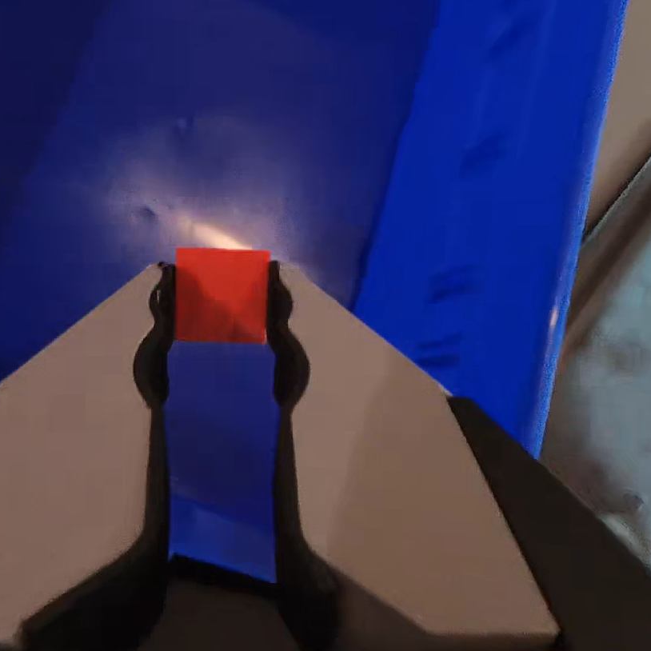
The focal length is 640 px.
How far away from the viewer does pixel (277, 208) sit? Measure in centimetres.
From the viewpoint of this photo, pixel (277, 208) is 25.7 cm away.
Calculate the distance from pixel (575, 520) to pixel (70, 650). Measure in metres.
Measured in 3D, the distance from pixel (575, 520) to pixel (70, 650) is 0.059 m.
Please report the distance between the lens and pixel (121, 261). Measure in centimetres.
In camera coordinates, pixel (121, 261) has a depth of 22.9 cm.
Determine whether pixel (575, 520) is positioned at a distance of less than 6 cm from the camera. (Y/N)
N
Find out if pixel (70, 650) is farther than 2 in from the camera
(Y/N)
Y
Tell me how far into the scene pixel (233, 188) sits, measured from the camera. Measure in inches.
Pixel (233, 188) is at a depth of 9.9 in.
